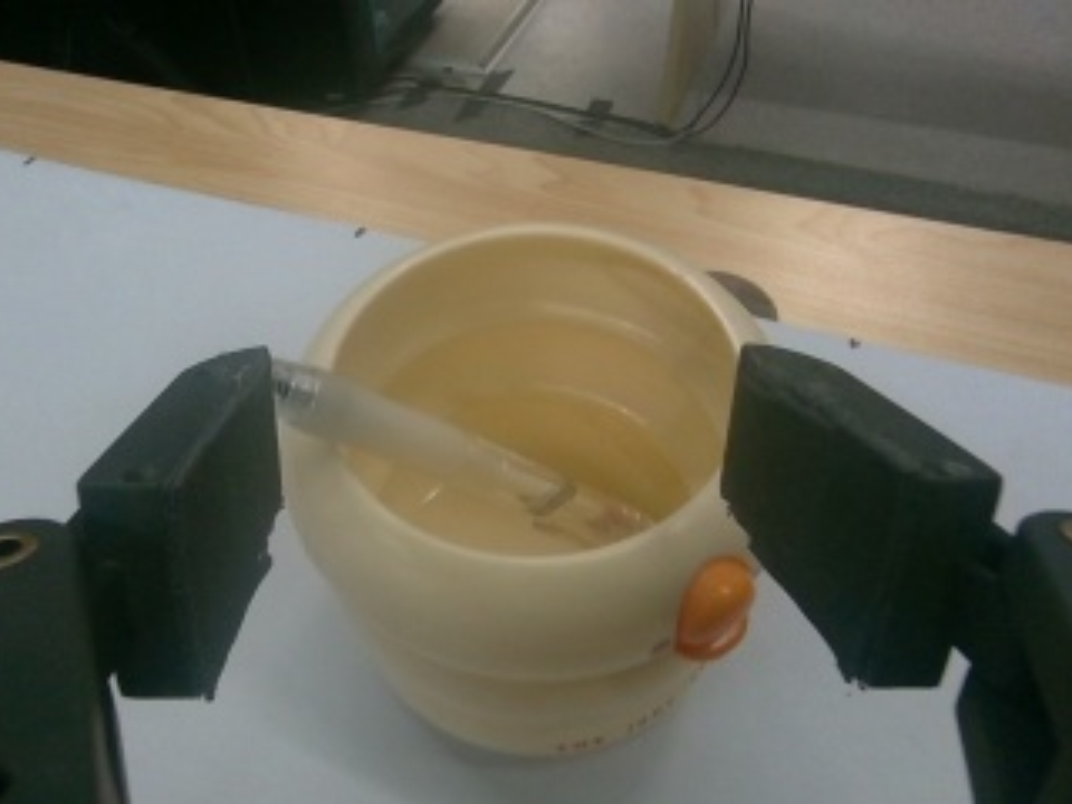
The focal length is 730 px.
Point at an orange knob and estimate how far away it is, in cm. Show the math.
Position in the image: (715, 608)
Endpoints: (680, 602), (750, 614)
Span in the image = sqrt((750 - 680)**2 + (614 - 602)**2) = 71 px
Physical span ~ 1.2 cm
Distance = focal length * physical span / span in the image = 730 * 1.2 / 71 = 12.3 cm
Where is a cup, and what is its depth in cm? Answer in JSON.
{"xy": [527, 618], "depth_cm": 12.0}
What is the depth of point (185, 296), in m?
0.305
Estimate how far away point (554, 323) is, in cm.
18.7
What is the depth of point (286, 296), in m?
0.299
